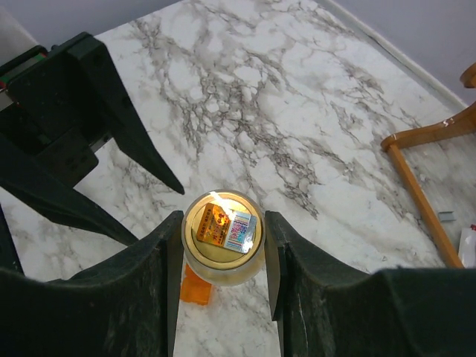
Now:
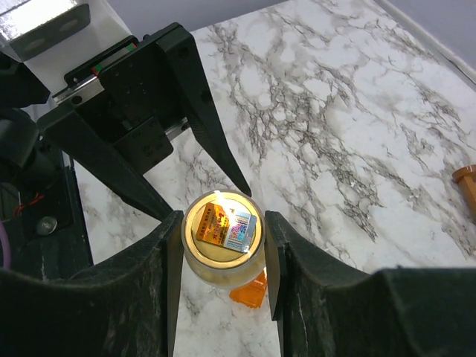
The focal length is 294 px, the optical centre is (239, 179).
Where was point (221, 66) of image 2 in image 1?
[147, 63]
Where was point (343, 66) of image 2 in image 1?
[270, 51]
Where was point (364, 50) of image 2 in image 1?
[290, 33]
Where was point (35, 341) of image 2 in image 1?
on the gripper
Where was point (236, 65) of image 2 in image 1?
[163, 60]
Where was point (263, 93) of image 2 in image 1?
[194, 86]
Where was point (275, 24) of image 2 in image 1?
[199, 14]
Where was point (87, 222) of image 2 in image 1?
[17, 247]
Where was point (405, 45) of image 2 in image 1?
[328, 25]
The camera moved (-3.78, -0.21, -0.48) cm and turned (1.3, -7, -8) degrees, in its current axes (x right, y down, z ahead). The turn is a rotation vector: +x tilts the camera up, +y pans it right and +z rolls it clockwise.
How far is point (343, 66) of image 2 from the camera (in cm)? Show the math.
Match in image 1: (270, 51)
Lens distortion: small
With the camera's turn undone = (270, 51) rotated by (-1.3, 7, 8) degrees = (324, 64)
Parallax in x = 324 − 343 = -19 px
Pixels from centre = 324 − 239 = 85 px
Depth = (focal length × move right − pixels from centre × move ahead) ÷ parallax = (294 × (-3.78) − 85 × (-0.48)) ÷ (-19) = (-1111.32 − (-40.8)) ÷ (-19) = -1070.52 ÷ (-19) = 56.3 cm
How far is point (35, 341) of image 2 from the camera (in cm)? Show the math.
Match in image 1: it moves with the camera, so can't triangulate
Depth ≈ 4.2 cm
